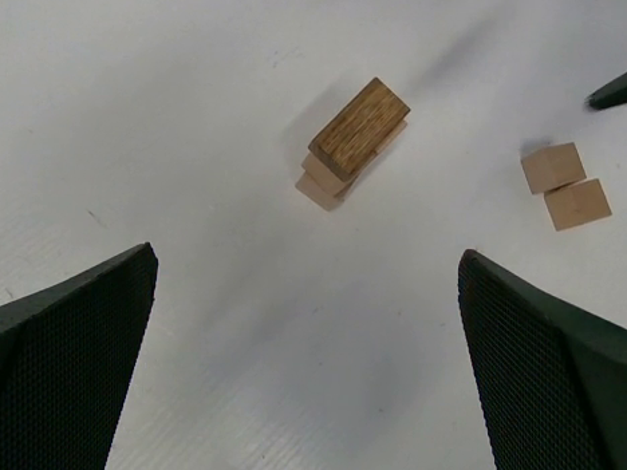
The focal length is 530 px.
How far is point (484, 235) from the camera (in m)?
0.392
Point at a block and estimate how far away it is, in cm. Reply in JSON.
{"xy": [582, 204], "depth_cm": 38.4}
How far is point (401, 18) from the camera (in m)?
0.422
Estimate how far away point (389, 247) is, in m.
0.371
